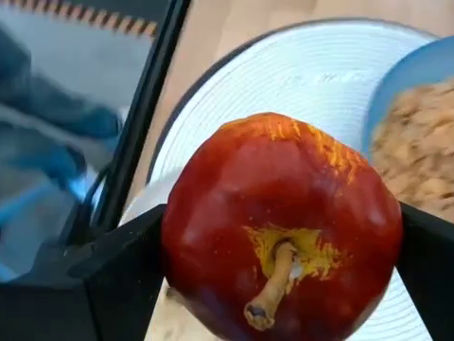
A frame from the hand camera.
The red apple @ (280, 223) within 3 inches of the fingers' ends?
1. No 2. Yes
2. Yes
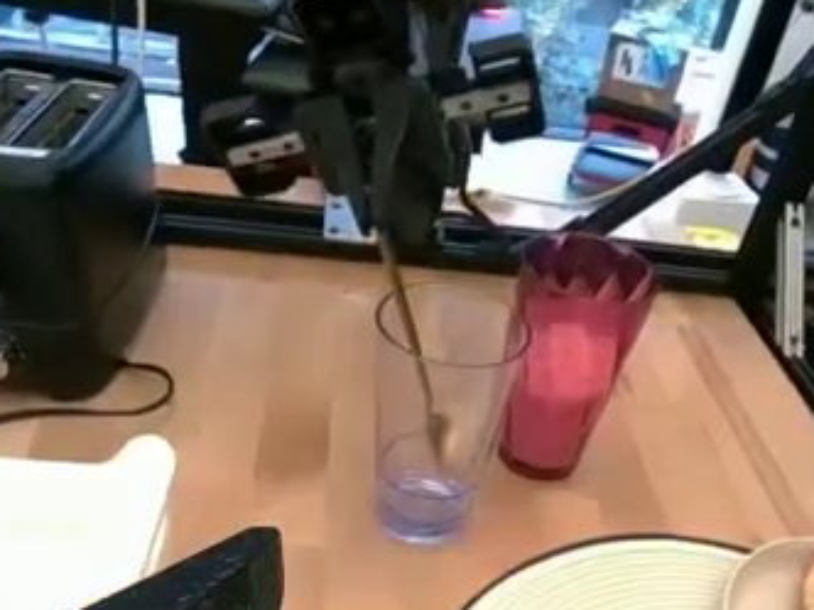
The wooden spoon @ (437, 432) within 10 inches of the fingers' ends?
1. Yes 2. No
2. No
